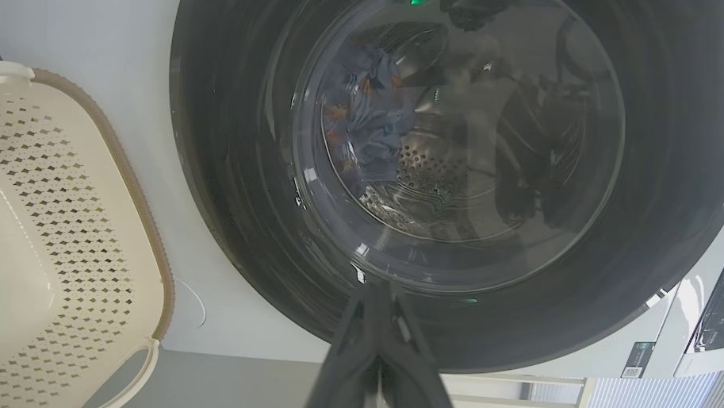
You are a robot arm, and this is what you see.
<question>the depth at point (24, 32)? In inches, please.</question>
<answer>14.8 in</answer>
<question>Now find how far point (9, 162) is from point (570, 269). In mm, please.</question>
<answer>558 mm</answer>
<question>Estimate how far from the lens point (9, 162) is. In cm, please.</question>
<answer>39.8 cm</answer>
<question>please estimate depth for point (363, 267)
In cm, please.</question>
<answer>40.6 cm</answer>
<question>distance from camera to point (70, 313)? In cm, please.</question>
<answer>44.0 cm</answer>
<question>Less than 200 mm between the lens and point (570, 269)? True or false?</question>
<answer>false</answer>
